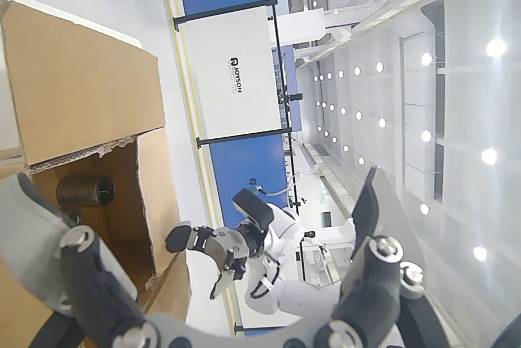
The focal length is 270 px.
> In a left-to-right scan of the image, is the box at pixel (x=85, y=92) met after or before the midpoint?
Before
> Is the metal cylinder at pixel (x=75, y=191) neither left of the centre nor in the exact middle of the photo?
No
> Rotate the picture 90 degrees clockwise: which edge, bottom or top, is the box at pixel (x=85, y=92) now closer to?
Top
